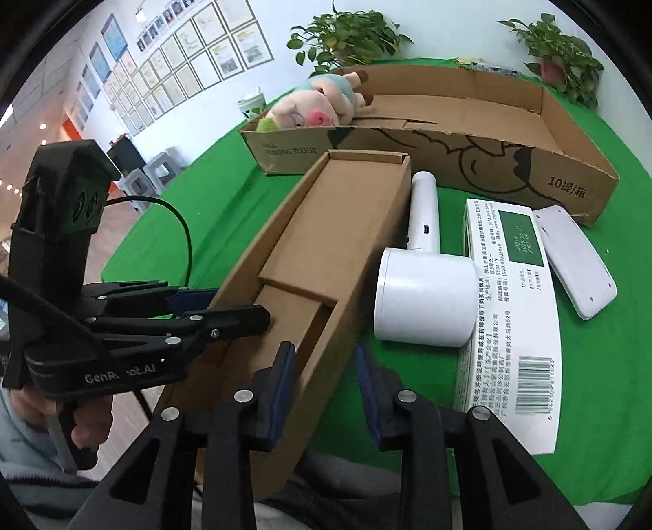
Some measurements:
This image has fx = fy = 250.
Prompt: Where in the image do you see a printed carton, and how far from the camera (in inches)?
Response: (505, 309), 4.6 inches

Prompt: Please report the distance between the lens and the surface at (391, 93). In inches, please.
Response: 17.1

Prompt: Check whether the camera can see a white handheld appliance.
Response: Yes.

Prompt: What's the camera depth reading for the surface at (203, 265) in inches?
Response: 10.3

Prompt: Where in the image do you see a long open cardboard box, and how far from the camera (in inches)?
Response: (310, 261), 6.3 inches

